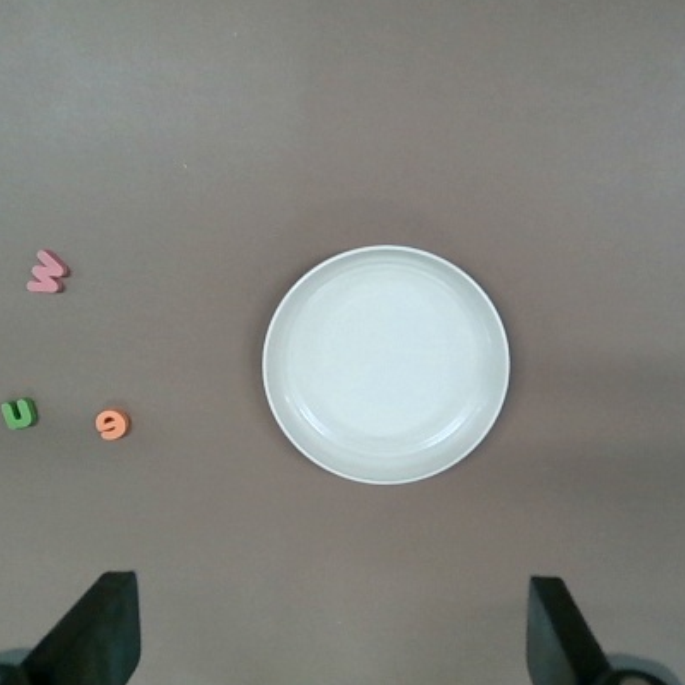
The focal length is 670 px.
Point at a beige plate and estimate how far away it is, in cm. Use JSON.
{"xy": [386, 365], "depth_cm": 55.5}
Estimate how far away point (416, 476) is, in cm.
56.0
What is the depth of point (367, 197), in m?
0.529
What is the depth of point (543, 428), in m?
0.570
